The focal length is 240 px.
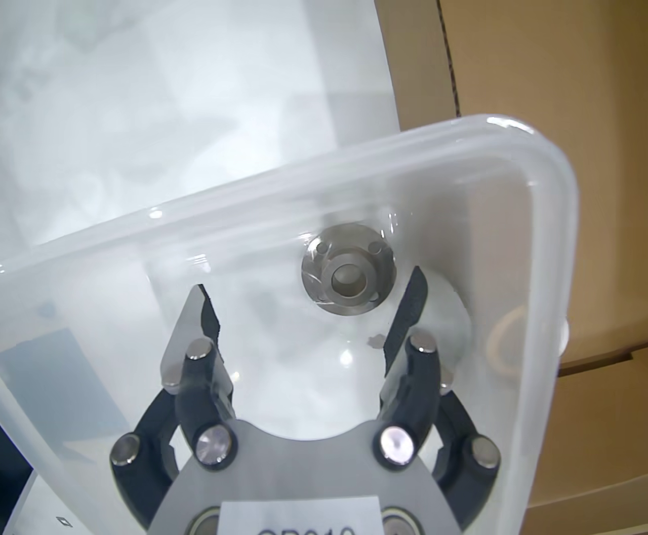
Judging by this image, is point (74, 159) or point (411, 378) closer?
point (411, 378)

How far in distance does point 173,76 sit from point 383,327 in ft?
0.627

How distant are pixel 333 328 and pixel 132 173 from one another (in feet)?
0.516

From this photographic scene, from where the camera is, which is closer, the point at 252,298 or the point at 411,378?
the point at 411,378

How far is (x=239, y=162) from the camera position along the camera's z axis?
13.5 cm

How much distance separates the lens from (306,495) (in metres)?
0.049

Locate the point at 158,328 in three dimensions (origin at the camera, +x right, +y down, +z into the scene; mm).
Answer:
(-115, 48, 169)

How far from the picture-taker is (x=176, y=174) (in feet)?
0.458

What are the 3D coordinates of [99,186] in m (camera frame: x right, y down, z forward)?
(-0.138, -0.046, 0.145)

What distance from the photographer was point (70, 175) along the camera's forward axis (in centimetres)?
14.5

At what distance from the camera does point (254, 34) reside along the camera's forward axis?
117mm

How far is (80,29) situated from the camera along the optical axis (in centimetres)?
12.1

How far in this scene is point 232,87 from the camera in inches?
4.91

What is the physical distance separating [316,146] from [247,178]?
0.042m

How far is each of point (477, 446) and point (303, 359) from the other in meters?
0.121

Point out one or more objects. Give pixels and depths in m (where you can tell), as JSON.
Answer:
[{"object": "clear bin", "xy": [548, 242]}, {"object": "grey flanged hub", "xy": [347, 277], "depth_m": 0.128}]

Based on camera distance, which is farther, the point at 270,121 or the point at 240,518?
the point at 270,121

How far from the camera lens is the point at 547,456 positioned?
0.401 ft
